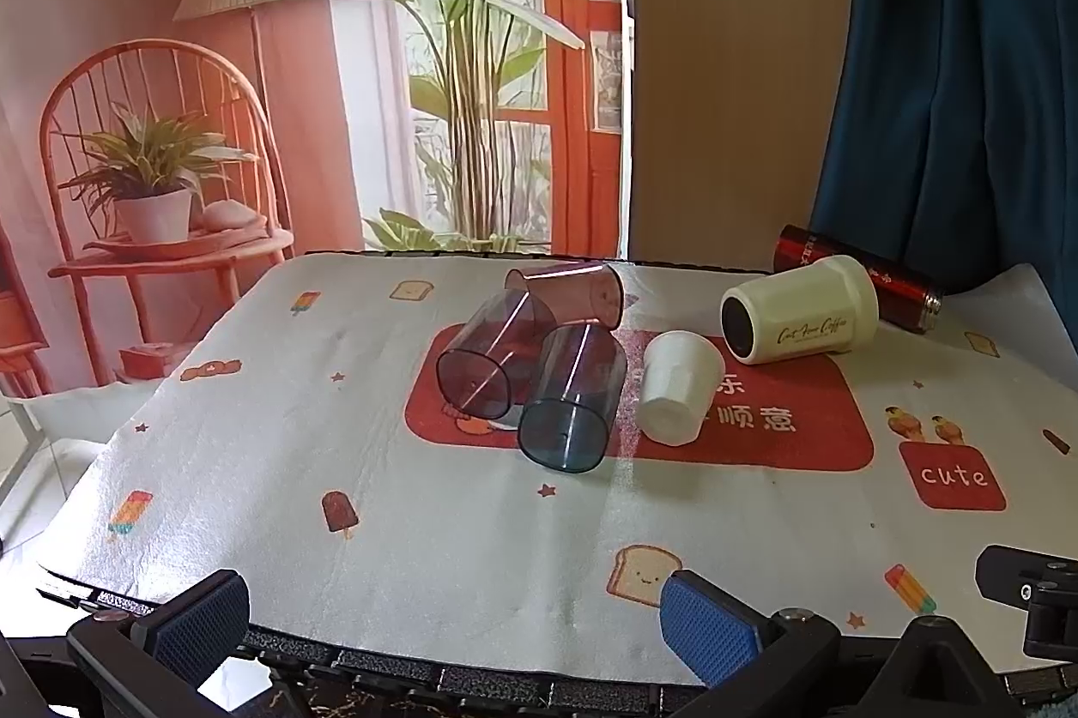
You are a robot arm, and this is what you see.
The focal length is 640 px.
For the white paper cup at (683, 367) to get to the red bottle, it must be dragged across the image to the right.
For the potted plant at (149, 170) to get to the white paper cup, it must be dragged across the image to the right.
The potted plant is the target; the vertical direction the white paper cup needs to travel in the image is up.
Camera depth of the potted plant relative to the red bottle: farther.
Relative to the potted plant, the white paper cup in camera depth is closer.
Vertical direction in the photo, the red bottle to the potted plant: up.
